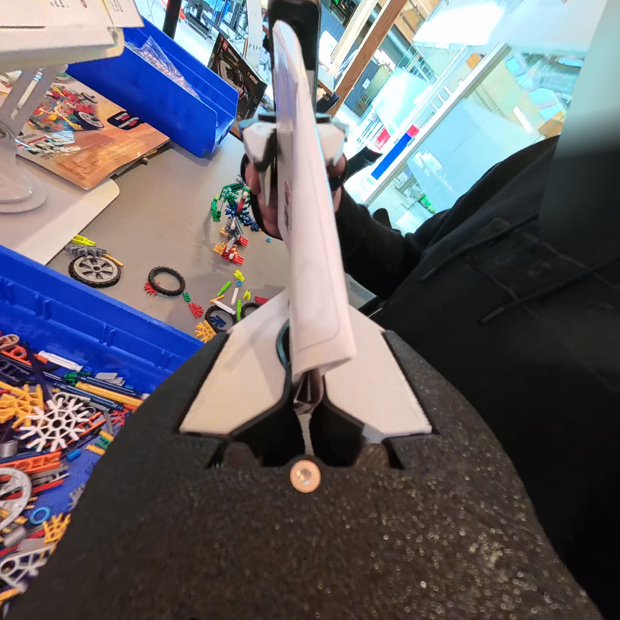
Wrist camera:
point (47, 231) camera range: 29 cm
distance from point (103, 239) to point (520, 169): 52 cm
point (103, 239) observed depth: 33 cm
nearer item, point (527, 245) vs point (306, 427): point (527, 245)
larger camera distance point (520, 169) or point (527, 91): point (527, 91)
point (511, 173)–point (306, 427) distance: 41 cm
